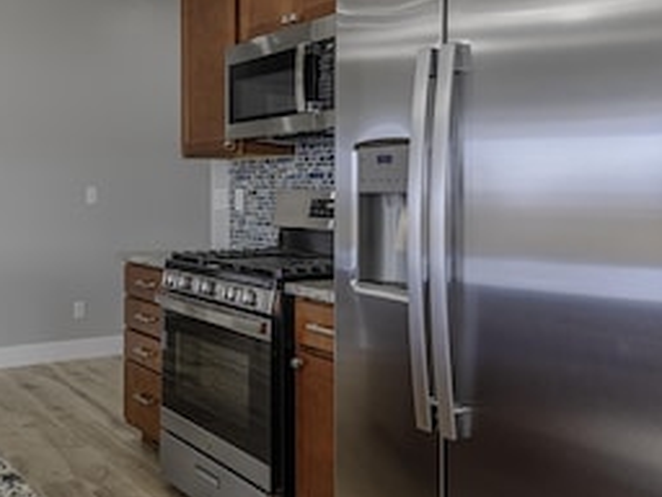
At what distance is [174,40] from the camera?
5.59 m

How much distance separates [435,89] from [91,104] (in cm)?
398

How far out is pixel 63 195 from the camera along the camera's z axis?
512 cm

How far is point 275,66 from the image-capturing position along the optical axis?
3.07 meters

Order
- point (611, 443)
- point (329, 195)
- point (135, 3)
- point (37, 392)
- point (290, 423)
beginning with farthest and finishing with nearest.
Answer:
point (135, 3), point (37, 392), point (329, 195), point (290, 423), point (611, 443)

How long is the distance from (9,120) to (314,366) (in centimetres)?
330

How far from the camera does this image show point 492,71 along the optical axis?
1.73 m

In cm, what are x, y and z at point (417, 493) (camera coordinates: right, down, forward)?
(18, 56, 194)

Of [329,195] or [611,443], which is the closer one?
[611,443]

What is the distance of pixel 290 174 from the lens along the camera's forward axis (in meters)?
3.62

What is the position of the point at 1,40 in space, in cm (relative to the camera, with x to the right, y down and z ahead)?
(-218, -138, 475)

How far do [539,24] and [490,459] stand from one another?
0.89 m

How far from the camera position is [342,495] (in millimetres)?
2183

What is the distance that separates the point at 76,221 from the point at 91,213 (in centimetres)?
13

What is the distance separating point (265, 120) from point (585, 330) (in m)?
1.82

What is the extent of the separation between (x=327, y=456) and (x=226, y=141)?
1.49m

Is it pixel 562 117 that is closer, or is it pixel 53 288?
pixel 562 117

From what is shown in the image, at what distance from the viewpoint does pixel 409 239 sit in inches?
70.8

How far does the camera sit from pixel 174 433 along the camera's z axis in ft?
10.3

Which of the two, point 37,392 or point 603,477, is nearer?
point 603,477

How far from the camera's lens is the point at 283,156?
12.0 feet

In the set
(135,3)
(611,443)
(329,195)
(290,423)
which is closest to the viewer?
(611,443)

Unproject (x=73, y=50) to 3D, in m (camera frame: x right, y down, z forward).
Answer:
(-1.78, -1.38, 5.10)
